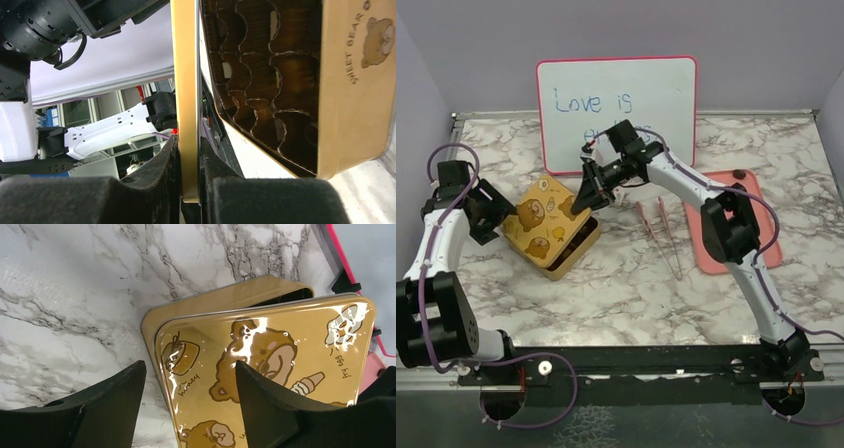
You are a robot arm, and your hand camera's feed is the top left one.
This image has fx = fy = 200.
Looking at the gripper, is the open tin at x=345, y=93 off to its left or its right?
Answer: Right.
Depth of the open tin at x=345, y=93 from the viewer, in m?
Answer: About 0.112m.
